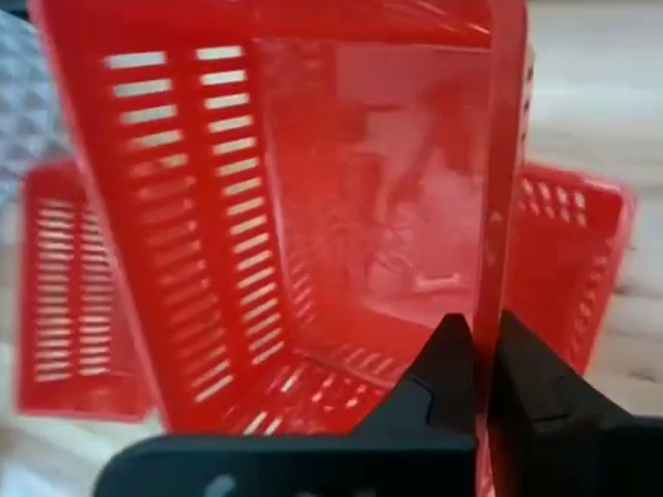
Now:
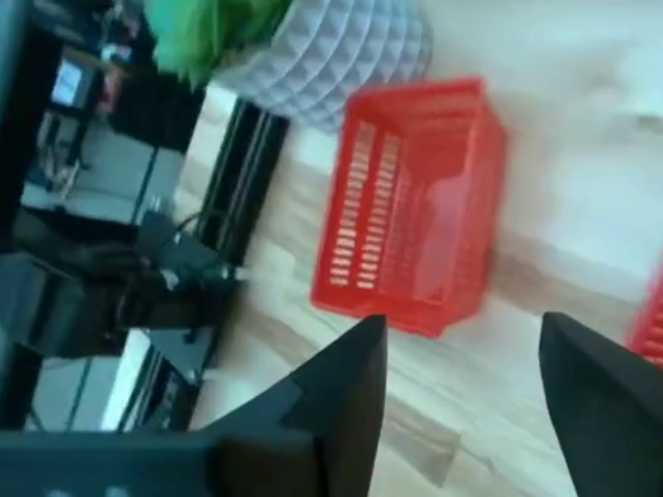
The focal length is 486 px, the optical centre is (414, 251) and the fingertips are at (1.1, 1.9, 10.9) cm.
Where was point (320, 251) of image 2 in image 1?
[21, 349]
